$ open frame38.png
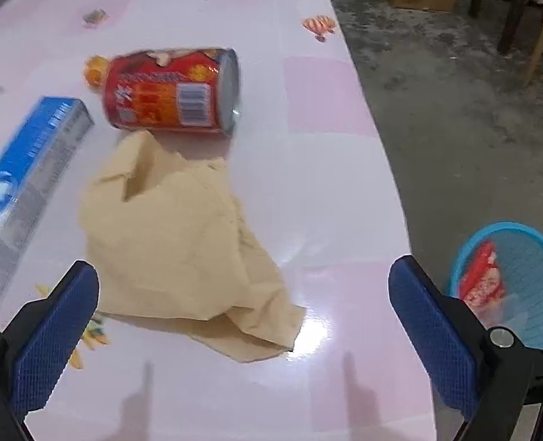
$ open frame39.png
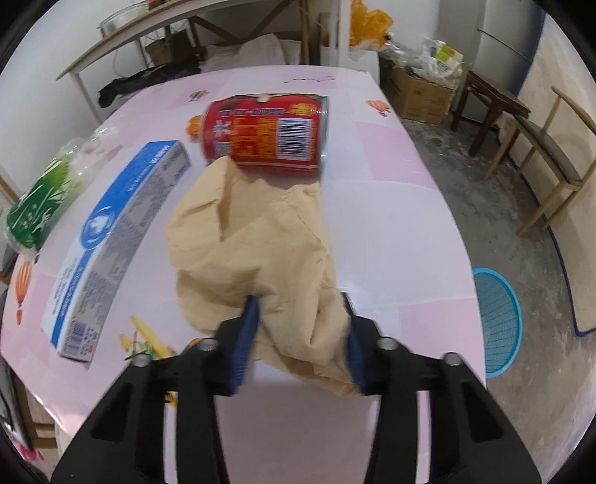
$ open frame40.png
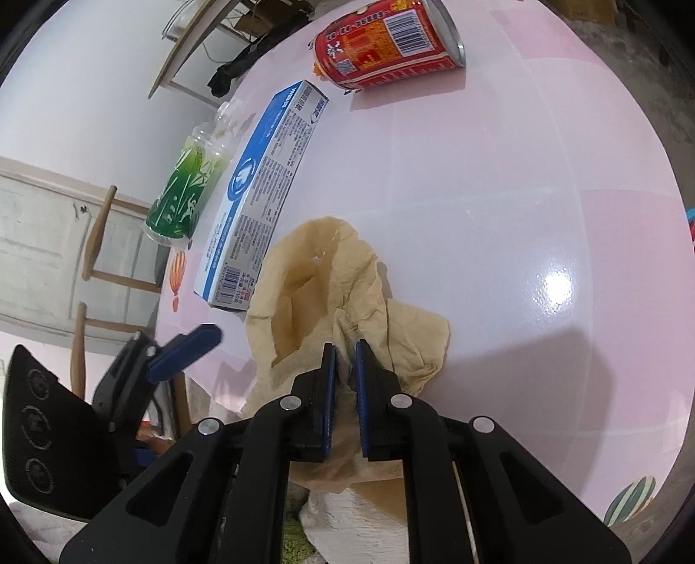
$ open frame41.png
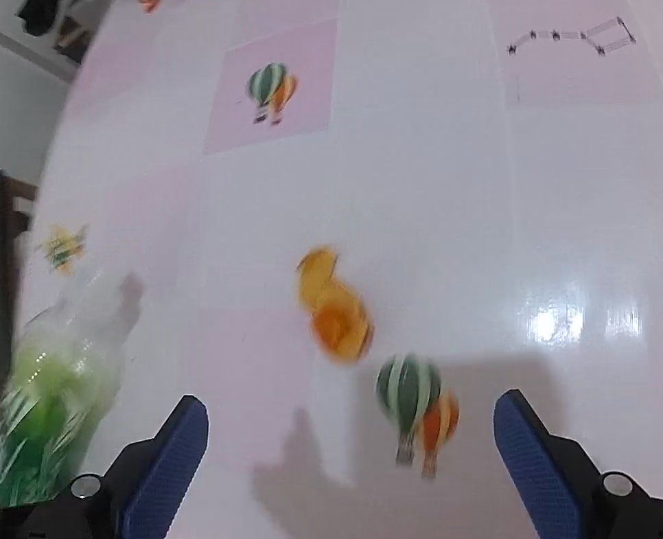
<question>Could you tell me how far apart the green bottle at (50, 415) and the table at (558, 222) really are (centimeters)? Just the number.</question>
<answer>31.0</answer>
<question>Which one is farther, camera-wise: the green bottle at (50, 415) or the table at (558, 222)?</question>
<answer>green bottle</answer>
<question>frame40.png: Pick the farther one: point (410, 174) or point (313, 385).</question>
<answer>point (410, 174)</answer>
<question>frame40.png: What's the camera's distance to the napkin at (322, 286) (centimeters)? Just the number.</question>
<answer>13.3</answer>
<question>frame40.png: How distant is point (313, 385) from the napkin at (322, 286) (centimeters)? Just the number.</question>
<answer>5.5</answer>
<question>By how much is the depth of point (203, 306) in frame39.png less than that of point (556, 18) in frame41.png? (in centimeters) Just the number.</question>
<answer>7.4</answer>
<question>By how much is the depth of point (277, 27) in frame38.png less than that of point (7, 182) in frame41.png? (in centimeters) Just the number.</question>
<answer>26.6</answer>
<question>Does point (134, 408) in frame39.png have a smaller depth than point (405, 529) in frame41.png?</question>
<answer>yes</answer>
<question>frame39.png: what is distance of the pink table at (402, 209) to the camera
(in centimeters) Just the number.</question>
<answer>16.1</answer>
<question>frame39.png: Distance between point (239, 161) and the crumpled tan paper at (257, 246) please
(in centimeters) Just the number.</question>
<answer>8.3</answer>
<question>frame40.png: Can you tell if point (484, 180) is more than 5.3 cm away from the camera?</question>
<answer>yes</answer>
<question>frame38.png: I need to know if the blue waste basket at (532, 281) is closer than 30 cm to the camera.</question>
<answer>no</answer>
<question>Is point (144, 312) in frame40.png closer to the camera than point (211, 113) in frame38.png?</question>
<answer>no</answer>
